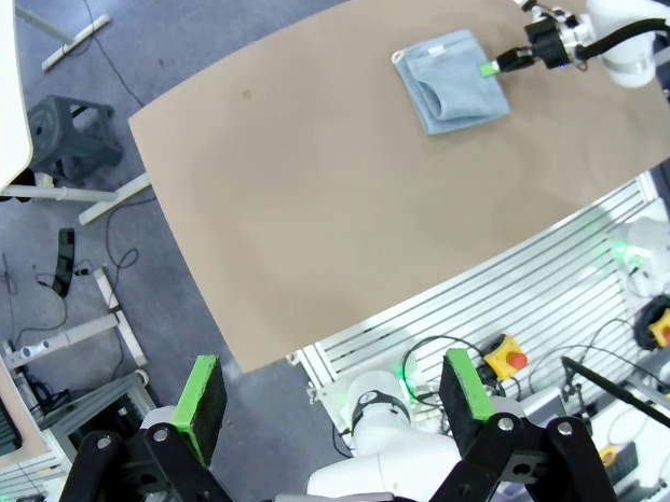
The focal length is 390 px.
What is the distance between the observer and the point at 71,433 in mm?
1047

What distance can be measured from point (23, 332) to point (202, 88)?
2.05 metres

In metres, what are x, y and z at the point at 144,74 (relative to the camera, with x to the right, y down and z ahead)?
(-0.936, -0.869, 1.632)

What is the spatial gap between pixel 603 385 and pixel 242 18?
76.20 inches

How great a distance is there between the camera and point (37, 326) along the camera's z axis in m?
1.75

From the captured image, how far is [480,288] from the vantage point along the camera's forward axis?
2.822 feet

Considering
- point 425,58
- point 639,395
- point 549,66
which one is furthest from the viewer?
point 639,395

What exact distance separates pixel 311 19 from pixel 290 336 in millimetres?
645

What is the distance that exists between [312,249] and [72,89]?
1.87m

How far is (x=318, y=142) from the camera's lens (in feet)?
2.37

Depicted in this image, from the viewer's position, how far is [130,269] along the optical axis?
170.6cm

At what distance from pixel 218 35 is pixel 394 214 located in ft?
4.77

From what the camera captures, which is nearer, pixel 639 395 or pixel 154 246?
pixel 639 395

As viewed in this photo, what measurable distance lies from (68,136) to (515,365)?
1743 millimetres

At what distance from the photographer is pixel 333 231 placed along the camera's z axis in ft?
2.40

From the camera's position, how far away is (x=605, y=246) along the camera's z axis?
837 mm

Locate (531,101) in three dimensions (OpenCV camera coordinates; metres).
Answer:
(0.403, -0.308, 0.696)

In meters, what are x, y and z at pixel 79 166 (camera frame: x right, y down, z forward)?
(-1.295, -0.433, 1.661)

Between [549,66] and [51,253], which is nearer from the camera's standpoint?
[549,66]

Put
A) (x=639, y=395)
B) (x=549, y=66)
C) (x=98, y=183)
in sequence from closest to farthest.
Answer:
(x=549, y=66), (x=639, y=395), (x=98, y=183)

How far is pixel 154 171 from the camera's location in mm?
741

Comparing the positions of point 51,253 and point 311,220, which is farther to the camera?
point 51,253

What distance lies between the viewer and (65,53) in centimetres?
162.3
